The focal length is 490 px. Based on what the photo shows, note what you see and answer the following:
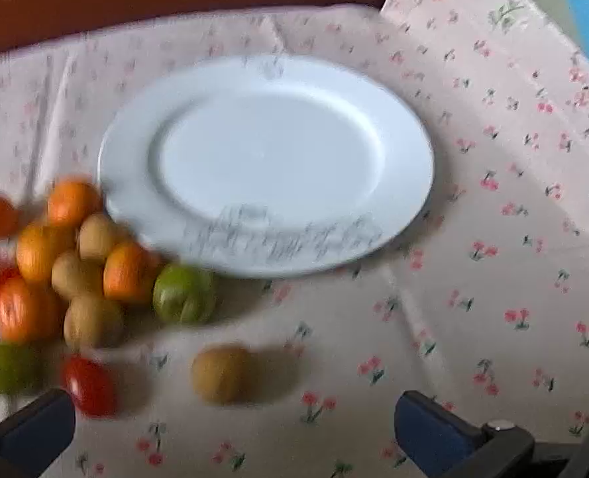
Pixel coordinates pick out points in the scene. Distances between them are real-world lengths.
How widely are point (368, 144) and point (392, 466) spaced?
0.642 ft

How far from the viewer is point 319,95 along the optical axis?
0.34 m

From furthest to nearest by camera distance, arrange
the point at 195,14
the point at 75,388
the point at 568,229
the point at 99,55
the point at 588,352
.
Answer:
the point at 195,14 → the point at 99,55 → the point at 568,229 → the point at 588,352 → the point at 75,388

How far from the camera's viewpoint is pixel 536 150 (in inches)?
12.20

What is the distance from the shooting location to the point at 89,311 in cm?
20.1

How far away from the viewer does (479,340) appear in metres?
0.22

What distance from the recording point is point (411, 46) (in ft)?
1.35

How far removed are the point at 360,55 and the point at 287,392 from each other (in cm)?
30.0

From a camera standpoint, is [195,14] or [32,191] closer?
[32,191]

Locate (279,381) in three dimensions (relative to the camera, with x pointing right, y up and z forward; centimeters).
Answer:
(-0.6, -6.2, 20.8)

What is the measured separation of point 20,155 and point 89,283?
0.15 meters

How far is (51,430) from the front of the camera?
0.343 feet

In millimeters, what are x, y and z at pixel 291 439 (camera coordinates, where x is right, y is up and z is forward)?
(0, -82, 191)

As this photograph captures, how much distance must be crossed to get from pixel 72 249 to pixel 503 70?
31.4 cm

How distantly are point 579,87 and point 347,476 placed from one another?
260mm

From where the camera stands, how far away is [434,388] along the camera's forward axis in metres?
0.21

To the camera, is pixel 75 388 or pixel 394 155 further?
pixel 394 155

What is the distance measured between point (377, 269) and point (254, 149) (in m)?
0.11

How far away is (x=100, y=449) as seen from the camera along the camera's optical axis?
0.18 metres

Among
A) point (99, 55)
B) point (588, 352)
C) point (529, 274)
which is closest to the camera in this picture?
point (588, 352)

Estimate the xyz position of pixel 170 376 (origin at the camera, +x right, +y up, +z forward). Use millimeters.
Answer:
(-54, -61, 208)

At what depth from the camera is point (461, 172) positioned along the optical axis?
1.011 feet

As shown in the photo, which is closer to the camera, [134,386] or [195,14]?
[134,386]
